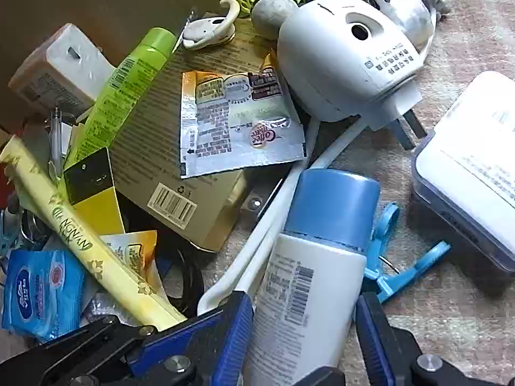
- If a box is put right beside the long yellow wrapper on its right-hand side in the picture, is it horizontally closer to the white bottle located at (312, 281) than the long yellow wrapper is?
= yes
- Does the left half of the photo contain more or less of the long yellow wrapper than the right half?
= more
